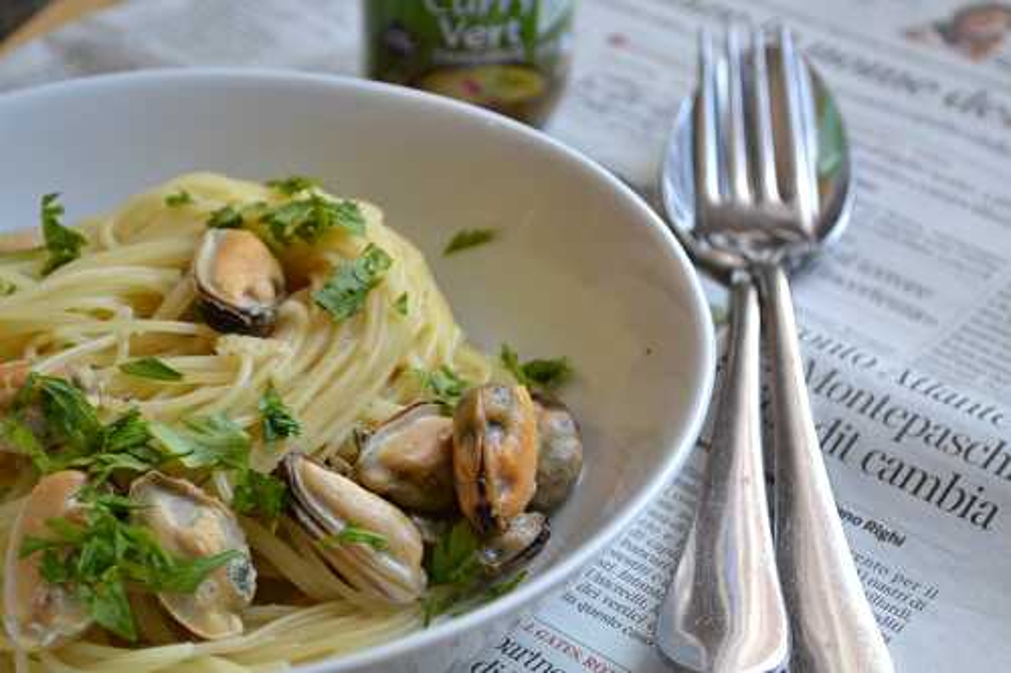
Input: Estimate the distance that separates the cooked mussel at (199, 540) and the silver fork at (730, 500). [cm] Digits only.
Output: 12.7
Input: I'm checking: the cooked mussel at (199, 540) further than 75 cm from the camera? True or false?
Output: False.
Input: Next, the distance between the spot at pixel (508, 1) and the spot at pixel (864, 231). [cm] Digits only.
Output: 12.4
